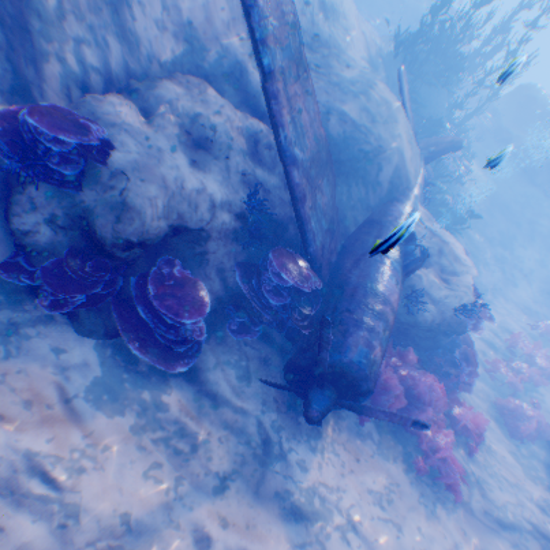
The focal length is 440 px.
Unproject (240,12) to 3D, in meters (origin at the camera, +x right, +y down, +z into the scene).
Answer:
(-0.64, -5.11, 9.09)

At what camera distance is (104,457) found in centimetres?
508

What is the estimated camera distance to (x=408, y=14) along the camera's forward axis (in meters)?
25.6

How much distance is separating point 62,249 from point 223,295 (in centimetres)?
257

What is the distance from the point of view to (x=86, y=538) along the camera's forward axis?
4.41 metres

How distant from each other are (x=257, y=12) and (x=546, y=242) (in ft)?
66.5

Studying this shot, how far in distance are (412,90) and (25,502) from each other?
17.0 metres

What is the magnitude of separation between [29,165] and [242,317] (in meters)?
3.67

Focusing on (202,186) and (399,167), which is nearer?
(202,186)

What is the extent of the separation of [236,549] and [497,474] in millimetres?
7351

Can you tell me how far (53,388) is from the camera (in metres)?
5.18

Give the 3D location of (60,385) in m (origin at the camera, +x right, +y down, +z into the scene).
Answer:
(-2.54, 1.34, 5.24)

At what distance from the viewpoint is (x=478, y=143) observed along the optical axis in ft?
78.5

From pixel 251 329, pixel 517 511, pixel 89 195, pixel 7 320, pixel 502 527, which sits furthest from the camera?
pixel 517 511

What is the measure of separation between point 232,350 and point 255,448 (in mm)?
1618

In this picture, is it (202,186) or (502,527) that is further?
(502,527)

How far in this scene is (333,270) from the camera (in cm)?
867

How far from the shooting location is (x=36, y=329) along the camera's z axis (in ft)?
17.7

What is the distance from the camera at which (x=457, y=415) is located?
33.0ft

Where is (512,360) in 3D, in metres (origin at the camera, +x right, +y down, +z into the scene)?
(8.25, 3.01, 14.56)

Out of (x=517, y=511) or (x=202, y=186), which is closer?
(x=202, y=186)

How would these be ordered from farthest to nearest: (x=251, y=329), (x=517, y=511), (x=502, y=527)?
(x=517, y=511), (x=502, y=527), (x=251, y=329)

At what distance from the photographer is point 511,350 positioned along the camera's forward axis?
50.0 feet
